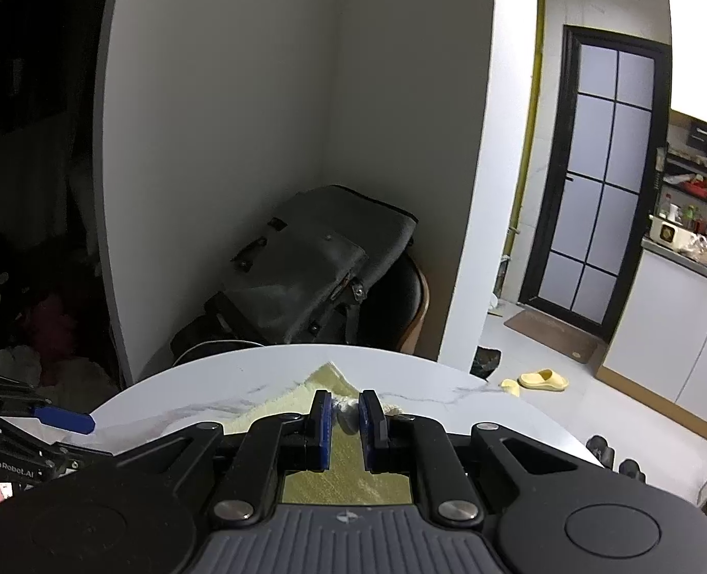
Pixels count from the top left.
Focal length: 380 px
Is the surface at (556, 105) less than 1400 millimeters out from the lens? Write 1 for yes and 0 for no.
0

distance camera the surface at (136, 259)
776 millimeters

Depth-wise, which is further back, the surface at (336, 359) or the surface at (560, 331)?
the surface at (560, 331)

In the actual world, the surface at (246, 472) is how far from the surface at (556, 105)?
2574 millimeters

What's the depth to the surface at (606, 289)?
2023 millimeters

Tell me the distance between the camera and the surface at (246, 472).
66 millimeters

